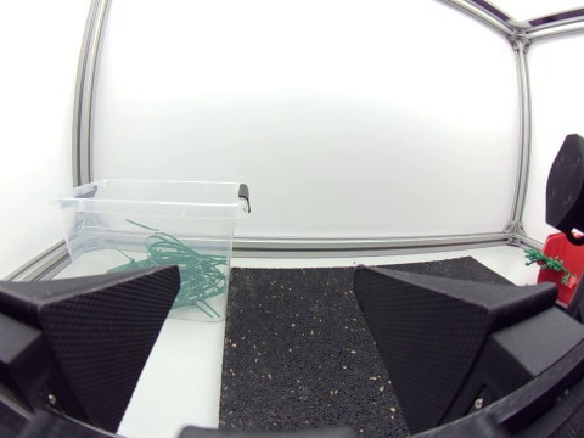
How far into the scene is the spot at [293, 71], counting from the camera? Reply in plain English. Looking through the camera, the spot at [293, 71] is about 0.552 m away.
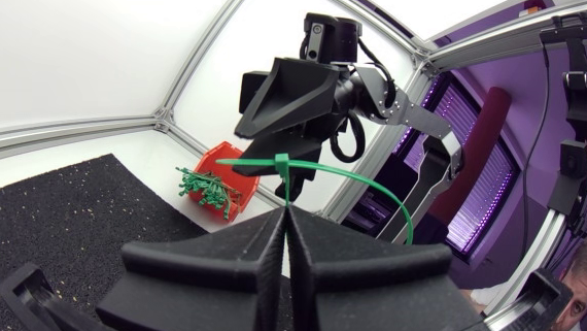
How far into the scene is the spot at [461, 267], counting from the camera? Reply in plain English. Looking through the camera, the spot at [461, 267] is about 2.553 m away.
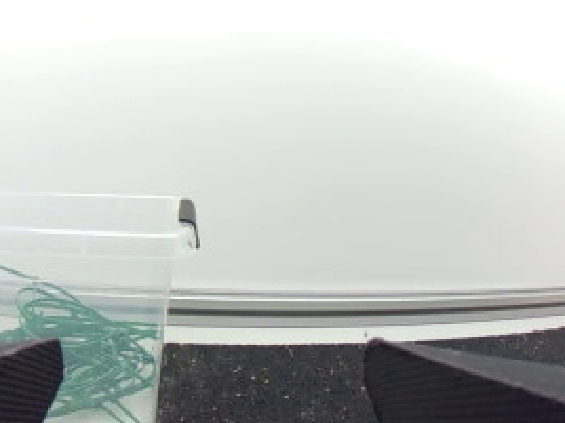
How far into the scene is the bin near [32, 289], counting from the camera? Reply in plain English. Looking through the camera, the bin near [32, 289] is about 0.295 m away.
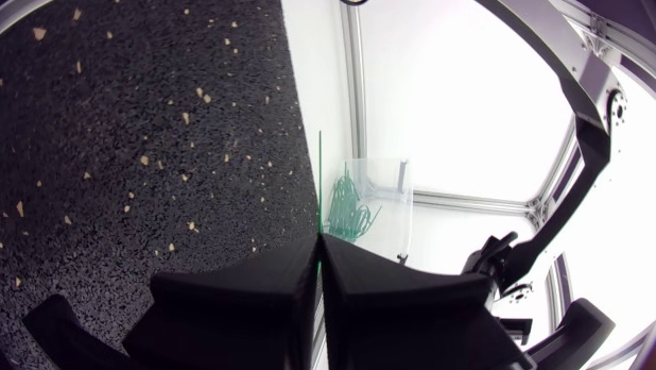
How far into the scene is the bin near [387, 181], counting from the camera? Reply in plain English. Looking through the camera, the bin near [387, 181] is about 0.530 m away.
